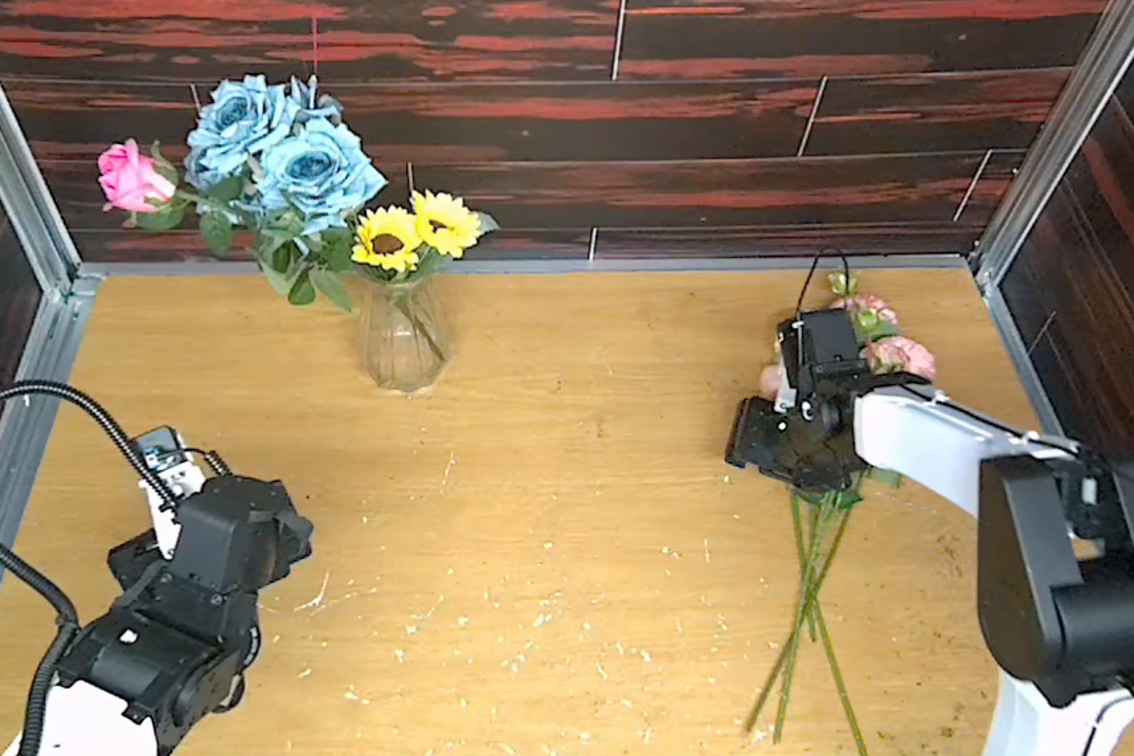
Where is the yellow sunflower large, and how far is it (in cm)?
(385, 237), 97.4 cm
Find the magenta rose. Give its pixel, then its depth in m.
(131, 180), 0.744 m
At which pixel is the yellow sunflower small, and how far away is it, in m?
(447, 223), 0.960 m
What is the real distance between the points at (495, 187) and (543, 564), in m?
0.45
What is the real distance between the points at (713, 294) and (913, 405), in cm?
49.7
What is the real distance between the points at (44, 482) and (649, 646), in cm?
65.9
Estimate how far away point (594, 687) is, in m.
0.89
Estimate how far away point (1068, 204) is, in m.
1.10
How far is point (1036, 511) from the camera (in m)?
0.54
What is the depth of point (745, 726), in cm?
86.7
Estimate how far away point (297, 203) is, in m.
0.79
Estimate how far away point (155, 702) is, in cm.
54.1
